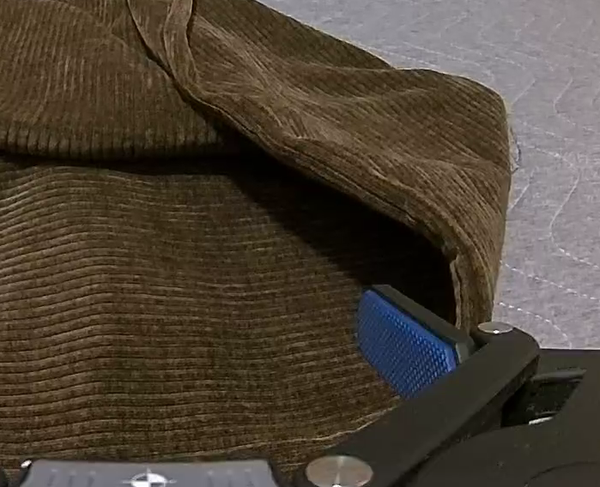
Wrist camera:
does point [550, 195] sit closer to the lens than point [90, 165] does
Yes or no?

no

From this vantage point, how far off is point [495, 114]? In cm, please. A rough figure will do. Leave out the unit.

46

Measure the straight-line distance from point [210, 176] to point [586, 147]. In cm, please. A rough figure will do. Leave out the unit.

33

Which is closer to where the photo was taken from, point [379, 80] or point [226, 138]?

point [226, 138]

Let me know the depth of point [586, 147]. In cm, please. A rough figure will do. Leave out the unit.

51

